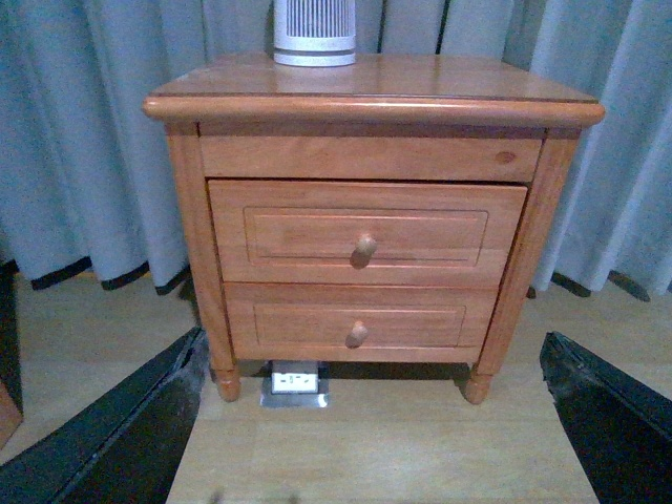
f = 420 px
Give a pixel on a nightstand, and its distance along the optical axis in metres. (368, 108), 0.39 m
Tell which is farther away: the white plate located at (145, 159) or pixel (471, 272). no white plate visible
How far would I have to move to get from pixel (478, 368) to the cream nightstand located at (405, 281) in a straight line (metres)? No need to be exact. not found
